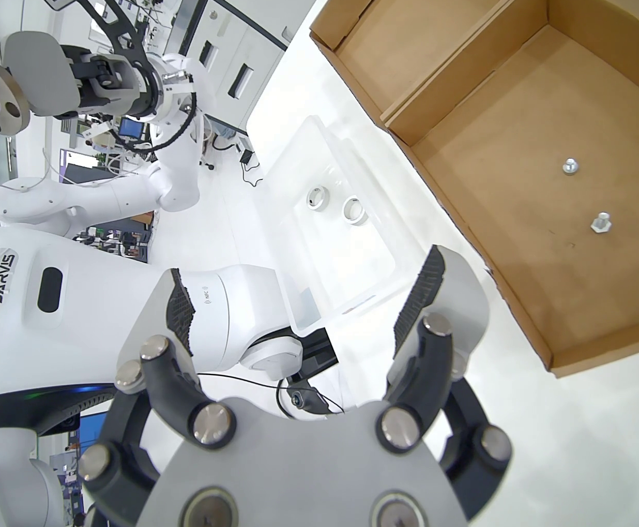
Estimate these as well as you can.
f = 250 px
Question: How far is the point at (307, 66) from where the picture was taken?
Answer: 545 millimeters

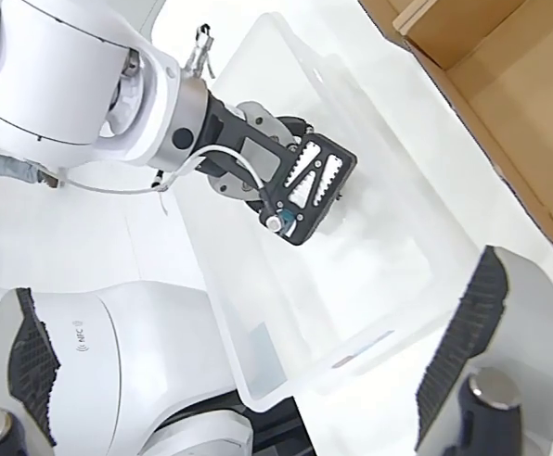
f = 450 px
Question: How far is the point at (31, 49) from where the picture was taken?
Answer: 255 millimeters

